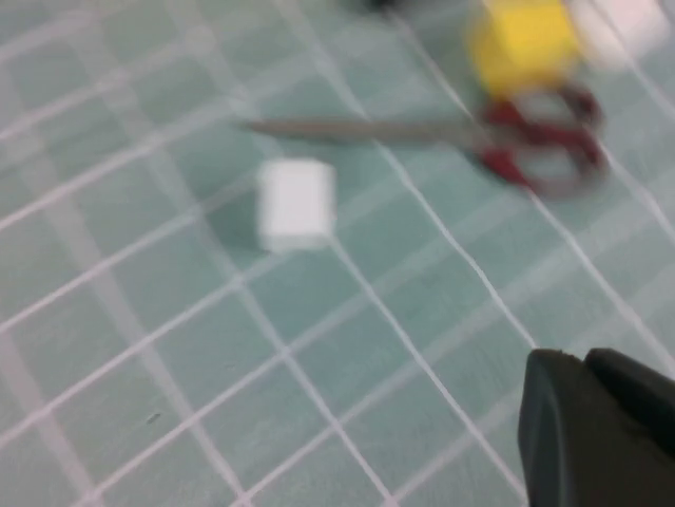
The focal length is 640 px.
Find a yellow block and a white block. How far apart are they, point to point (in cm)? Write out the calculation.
Yellow block: at (523, 47), depth ≈ 30.6 cm
White block: at (296, 192), depth ≈ 27.6 cm
Offset across the image ≈ 12.8 cm
Depth offset = 30.6 - 27.6 = 3.0 cm
Distance = sqrt(offset across the image^2 + depth offset^2) = sqrt(12.8^2 + 3.0^2) = 13.1 cm
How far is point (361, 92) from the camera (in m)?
0.33
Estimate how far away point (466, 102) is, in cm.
33.5
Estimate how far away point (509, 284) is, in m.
0.31
